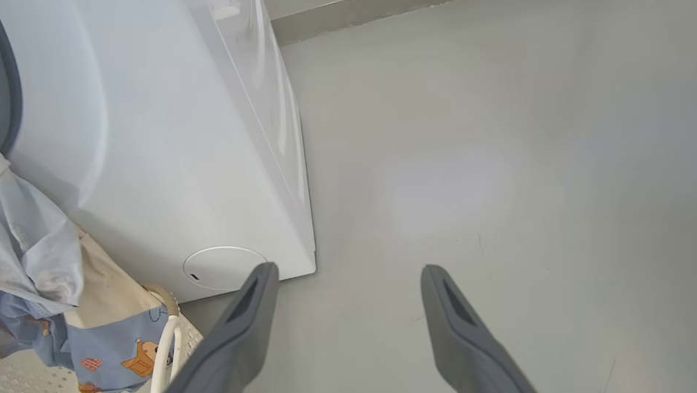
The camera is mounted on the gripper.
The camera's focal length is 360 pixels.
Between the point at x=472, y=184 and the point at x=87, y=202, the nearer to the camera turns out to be the point at x=87, y=202.
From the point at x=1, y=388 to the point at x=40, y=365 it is 5 cm.
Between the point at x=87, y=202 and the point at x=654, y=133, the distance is 76 cm.
